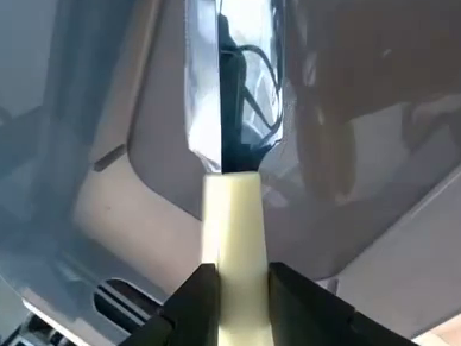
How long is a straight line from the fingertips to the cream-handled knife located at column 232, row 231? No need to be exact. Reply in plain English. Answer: The cream-handled knife located at column 232, row 231 lies roughly 2 centimeters from the fingertips.
